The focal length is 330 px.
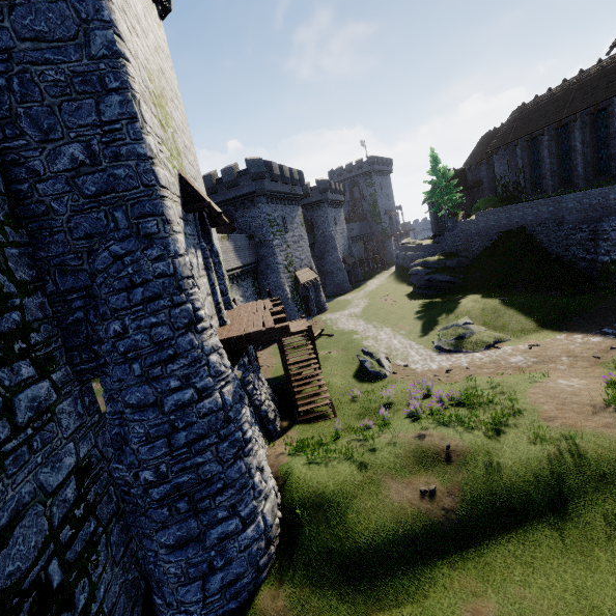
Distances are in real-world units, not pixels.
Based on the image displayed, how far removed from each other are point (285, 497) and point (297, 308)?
26.5 meters

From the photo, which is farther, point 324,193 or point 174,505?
point 324,193

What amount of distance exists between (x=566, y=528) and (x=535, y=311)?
1713cm

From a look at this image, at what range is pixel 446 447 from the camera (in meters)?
10.5

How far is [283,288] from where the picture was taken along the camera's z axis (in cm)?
3277

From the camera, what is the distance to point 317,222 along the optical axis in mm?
50345

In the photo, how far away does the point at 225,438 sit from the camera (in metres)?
8.00

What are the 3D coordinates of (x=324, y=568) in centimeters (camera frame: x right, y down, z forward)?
(39, 639, 833)

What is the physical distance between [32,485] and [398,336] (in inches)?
924

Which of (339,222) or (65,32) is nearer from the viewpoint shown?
(65,32)

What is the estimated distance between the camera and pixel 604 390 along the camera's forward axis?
1272cm

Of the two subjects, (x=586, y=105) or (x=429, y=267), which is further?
(x=429, y=267)

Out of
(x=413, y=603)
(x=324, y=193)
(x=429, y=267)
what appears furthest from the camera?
(x=324, y=193)

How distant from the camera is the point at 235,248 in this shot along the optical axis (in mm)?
26679

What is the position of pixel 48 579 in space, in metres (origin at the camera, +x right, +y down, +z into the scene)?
(-4.43, 4.61, 5.72)

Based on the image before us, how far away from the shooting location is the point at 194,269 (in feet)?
29.3

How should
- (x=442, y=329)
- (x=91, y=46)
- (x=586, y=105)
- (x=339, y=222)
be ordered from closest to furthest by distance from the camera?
(x=91, y=46), (x=442, y=329), (x=586, y=105), (x=339, y=222)

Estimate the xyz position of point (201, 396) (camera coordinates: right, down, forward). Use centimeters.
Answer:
(-248, 205, 775)

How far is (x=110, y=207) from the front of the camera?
7241 mm

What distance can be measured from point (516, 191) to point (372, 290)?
20.5m

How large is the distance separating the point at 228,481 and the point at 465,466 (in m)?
6.87

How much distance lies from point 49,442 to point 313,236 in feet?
153

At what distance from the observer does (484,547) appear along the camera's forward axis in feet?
28.0
